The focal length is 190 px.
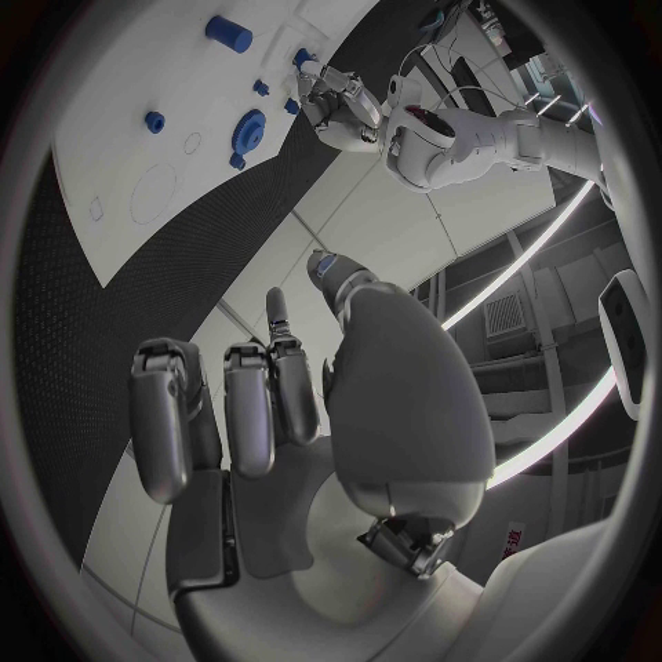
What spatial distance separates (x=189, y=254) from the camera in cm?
30.4

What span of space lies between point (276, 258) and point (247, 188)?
3.121 feet

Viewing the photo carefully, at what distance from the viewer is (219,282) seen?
64.6 centimetres

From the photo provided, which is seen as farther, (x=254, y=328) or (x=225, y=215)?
(x=254, y=328)

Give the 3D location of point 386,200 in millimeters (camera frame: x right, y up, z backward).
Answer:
(449, 771, -1213)

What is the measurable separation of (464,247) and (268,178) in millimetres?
1520

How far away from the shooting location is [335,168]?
1157 mm

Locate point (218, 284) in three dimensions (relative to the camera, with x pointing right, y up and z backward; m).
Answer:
(-0.417, 0.145, -0.651)

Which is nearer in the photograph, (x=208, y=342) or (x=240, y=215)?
(x=240, y=215)

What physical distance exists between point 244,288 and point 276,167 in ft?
3.395

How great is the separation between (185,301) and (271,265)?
924 millimetres

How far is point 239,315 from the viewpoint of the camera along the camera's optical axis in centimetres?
138.0

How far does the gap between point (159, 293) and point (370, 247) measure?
52.57 inches

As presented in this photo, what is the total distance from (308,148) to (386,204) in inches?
36.88

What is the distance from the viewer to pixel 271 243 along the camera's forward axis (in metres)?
1.235

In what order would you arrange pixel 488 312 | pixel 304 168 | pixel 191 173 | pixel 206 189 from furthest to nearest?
pixel 488 312
pixel 304 168
pixel 206 189
pixel 191 173

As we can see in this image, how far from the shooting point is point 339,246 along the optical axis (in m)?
1.345

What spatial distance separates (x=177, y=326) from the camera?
1.488 feet

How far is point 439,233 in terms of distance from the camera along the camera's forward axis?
1.240m

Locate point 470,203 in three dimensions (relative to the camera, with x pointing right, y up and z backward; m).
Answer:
(1.114, 0.787, -1.053)

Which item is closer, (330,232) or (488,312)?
(330,232)

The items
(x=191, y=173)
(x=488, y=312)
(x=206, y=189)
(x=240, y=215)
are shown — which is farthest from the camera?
(x=488, y=312)

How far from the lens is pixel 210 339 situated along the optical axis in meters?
1.272
